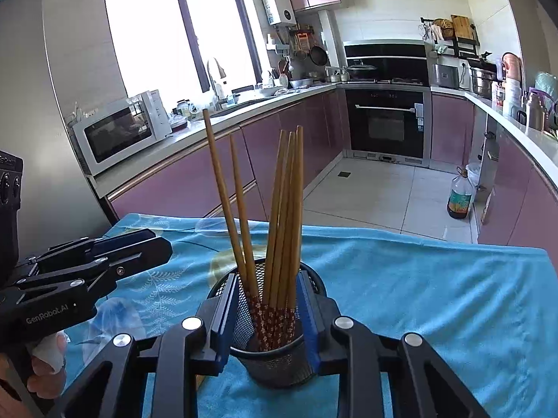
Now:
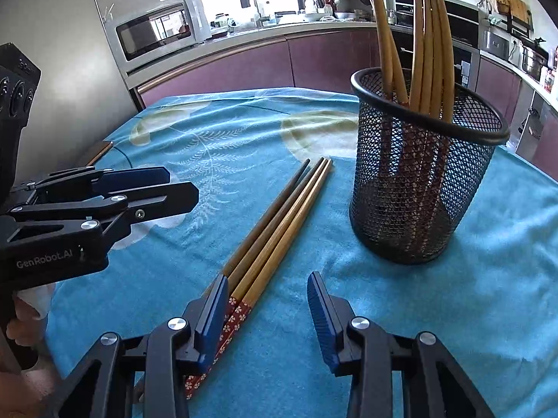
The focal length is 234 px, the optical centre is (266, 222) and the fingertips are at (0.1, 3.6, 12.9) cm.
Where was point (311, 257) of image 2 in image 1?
[217, 384]
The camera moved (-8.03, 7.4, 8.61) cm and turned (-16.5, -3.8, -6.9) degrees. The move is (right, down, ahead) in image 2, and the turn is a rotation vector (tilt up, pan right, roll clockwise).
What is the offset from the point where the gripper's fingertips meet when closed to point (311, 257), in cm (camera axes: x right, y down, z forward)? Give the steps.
Same point in image 1: (217, 384)
Lens distortion: too large to triangulate
Depth by eye ~ 14.8 cm
Right of the camera ~ 3.0 cm
Down from the camera ~ 2.2 cm
From the fingertips = (right, down, depth) - fingertips = (3.0, 2.2, 14.8) - (0.1, 3.6, 12.9) = (2.9, -1.4, 1.9) cm
Would closing now pinch that exact spot? no
